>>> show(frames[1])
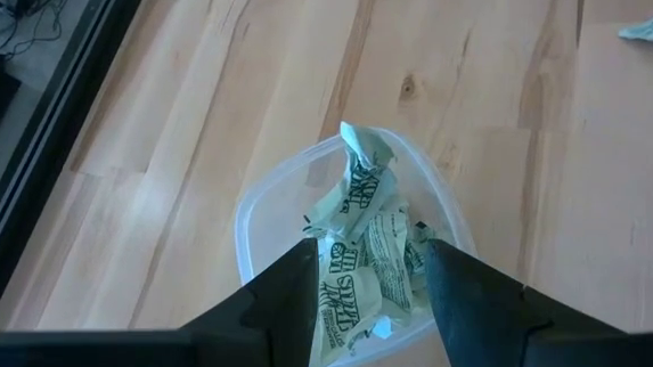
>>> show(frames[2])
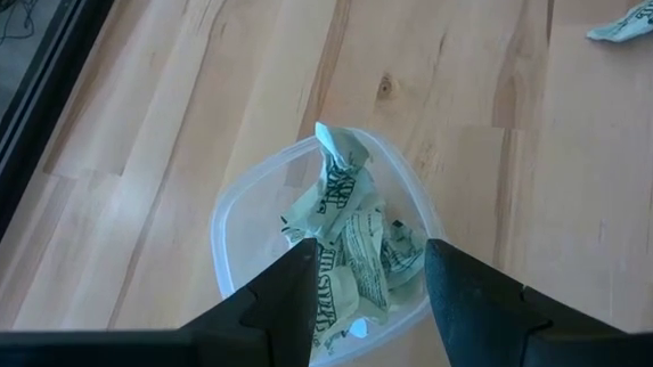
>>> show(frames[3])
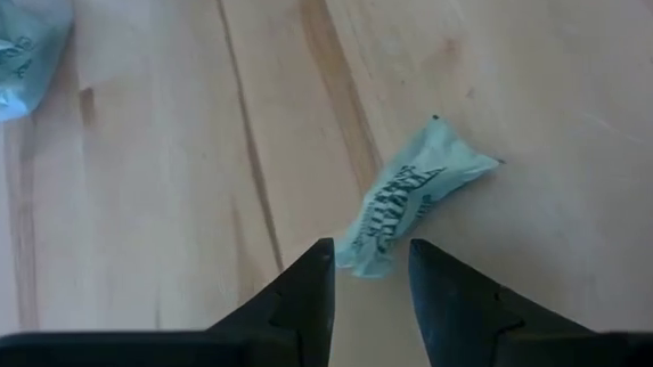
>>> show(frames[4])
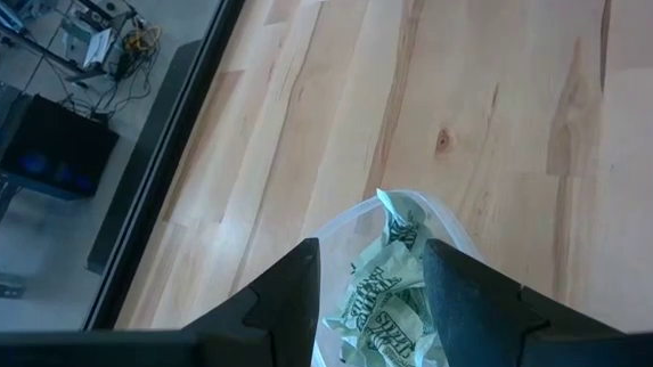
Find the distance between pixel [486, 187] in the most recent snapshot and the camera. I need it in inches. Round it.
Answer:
Around 8 inches.
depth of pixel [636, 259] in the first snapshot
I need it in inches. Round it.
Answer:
About 6 inches from the camera.
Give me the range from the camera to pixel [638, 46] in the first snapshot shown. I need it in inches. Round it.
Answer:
It's 7 inches away.
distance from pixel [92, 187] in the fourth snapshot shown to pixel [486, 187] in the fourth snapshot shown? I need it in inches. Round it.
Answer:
Roughly 102 inches.
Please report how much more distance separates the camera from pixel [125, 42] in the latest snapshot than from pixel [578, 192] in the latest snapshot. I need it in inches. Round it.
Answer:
The gap is 103 inches.
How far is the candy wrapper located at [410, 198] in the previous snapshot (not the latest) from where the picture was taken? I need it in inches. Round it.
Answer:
4 inches or so.
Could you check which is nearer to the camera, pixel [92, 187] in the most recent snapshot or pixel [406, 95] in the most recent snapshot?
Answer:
Closer: pixel [406, 95] in the most recent snapshot
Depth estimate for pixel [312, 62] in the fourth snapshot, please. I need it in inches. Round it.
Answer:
13 inches or so.
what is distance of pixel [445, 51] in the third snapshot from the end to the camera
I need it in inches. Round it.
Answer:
I'd estimate 8 inches.
